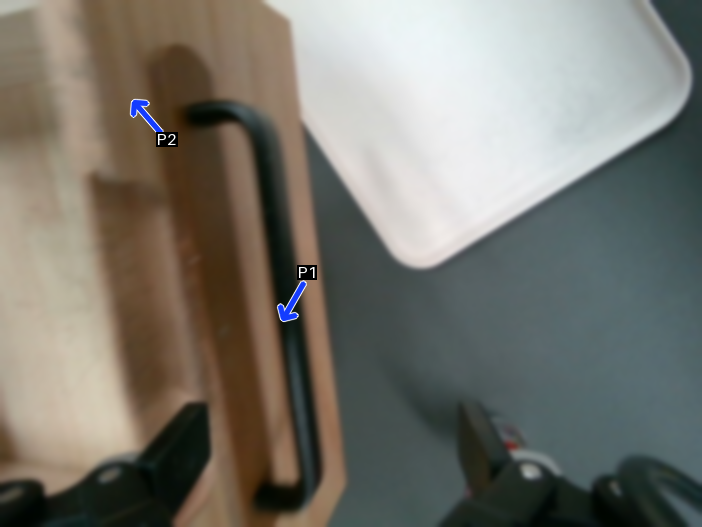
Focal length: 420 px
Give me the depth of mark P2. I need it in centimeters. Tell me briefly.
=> Mark P2 sits about 14.5 cm away.
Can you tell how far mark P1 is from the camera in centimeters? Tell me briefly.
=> It's 16.9 cm away.
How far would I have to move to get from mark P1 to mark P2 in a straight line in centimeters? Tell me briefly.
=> About 9.4 cm.
